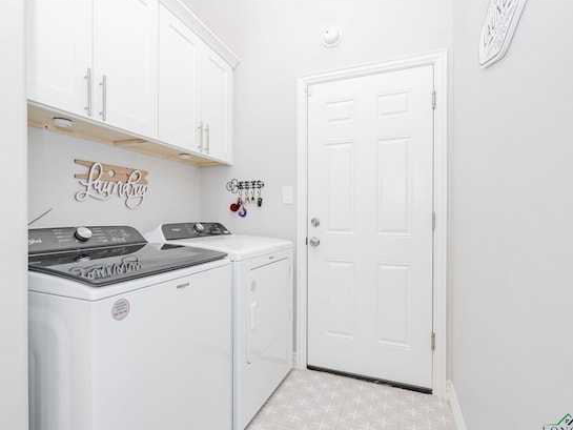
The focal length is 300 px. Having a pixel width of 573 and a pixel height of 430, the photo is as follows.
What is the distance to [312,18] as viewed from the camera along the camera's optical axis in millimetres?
2277

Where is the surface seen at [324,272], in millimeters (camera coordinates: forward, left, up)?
(2247, -279, -429)

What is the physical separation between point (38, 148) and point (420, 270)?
225 cm

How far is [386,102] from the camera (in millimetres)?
2100

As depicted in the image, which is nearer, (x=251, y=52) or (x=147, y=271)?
(x=147, y=271)

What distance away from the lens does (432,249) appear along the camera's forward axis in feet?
6.55

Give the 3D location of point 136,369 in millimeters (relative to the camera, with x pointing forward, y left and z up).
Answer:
(963, 490, -503)

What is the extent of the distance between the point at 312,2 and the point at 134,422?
270 centimetres

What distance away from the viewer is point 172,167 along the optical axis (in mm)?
2272

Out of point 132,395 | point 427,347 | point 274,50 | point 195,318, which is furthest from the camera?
point 274,50

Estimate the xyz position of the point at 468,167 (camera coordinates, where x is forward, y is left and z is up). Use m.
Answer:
(1.56, -0.92, 0.24)

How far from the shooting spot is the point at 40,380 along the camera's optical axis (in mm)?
910

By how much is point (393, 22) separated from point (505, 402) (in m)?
2.20

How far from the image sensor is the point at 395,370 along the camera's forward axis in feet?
6.79

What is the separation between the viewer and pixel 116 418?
0.90m

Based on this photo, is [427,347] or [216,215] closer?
[427,347]

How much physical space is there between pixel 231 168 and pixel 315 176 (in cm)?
72

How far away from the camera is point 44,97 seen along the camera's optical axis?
3.66 feet

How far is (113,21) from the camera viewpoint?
1382 millimetres

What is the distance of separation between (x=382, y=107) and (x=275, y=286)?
141 cm

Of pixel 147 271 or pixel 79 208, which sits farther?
pixel 79 208

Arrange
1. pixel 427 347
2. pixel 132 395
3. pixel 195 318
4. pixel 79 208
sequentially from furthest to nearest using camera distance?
pixel 427 347 → pixel 79 208 → pixel 195 318 → pixel 132 395

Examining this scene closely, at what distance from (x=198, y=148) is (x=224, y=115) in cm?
47
